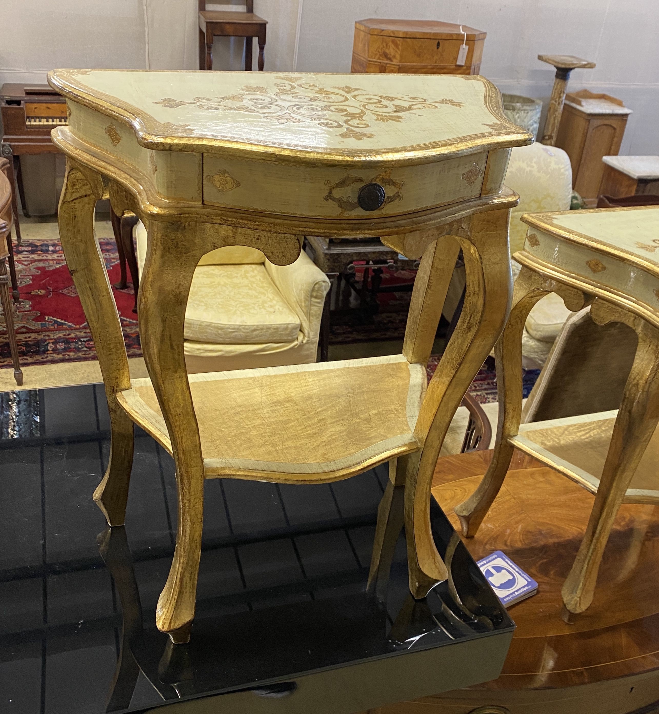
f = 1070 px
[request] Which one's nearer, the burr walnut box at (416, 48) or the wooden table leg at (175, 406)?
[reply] The wooden table leg
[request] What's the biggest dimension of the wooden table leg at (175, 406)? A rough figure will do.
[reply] 0.5m
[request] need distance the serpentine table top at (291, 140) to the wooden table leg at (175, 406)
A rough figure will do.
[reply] 0.3m
